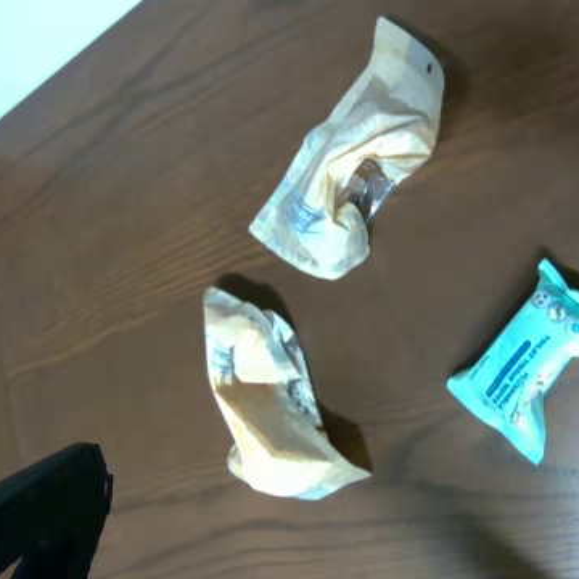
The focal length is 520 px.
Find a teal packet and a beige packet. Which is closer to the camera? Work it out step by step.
Teal packet: at (563, 328), depth ≈ 34.4 cm
Beige packet: at (283, 457), depth ≈ 42.7 cm
Comparison: 34.4 < 42.7
Closer: teal packet
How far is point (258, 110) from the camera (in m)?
0.519
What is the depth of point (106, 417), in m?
0.598
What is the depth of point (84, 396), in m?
0.616
